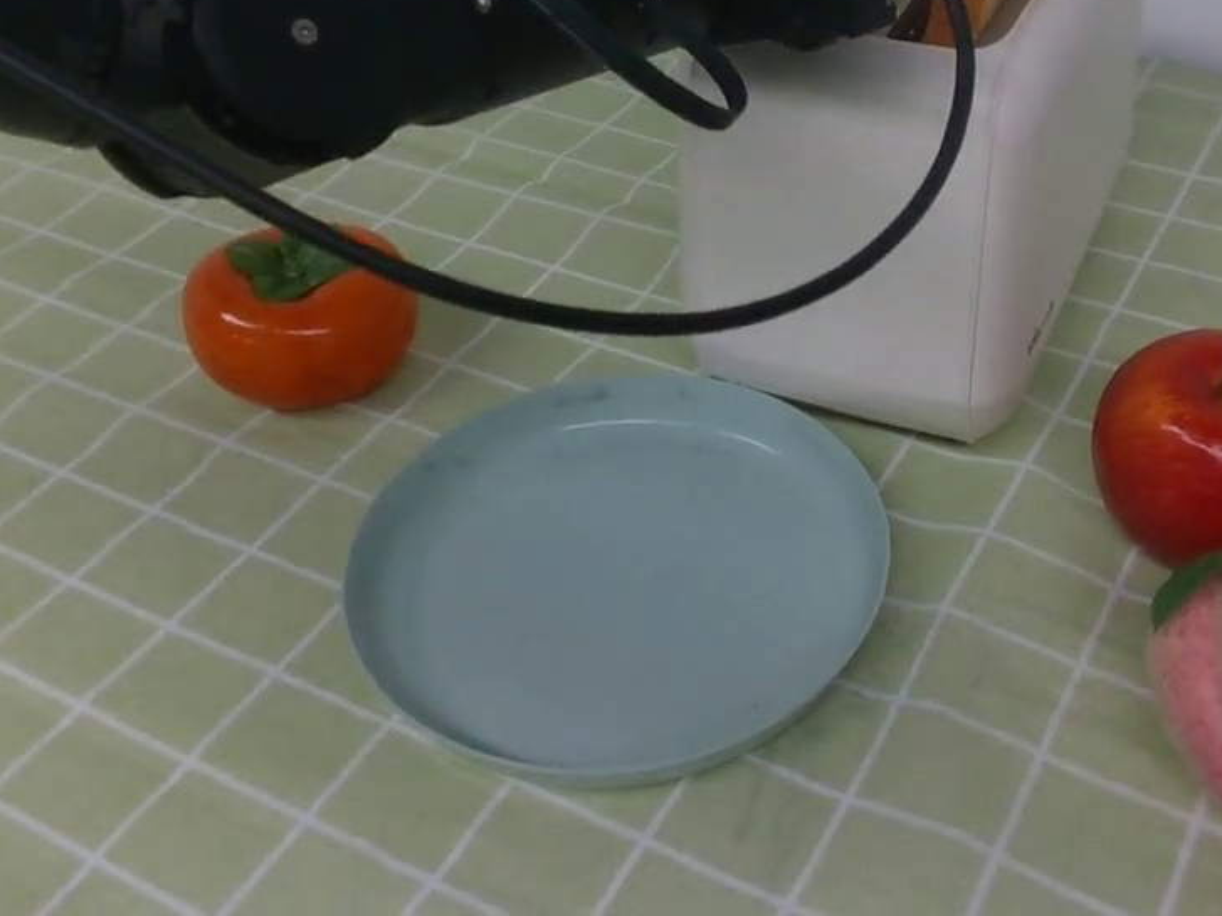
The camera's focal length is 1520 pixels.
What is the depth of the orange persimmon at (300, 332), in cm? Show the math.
Real size ≈ 8.8 cm
Edge pixels: (187, 281), (392, 374)
Apparent size = √((392 − 187)² + (374 − 281)²) = 225 px
Distance = focal length × real size / apparent size = 1520 × 8.8 / 225 = 59.4 cm
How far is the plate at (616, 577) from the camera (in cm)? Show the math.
Real size ≈ 18.8 cm
Edge pixels: (345, 582), (884, 582)
Apparent size = 884 − 345 = 539 px
Distance = focal length × real size / apparent size = 1520 × 18.8 / 539 = 53.0 cm
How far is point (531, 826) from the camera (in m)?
0.469
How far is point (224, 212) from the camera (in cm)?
75.8
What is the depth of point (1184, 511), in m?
0.502
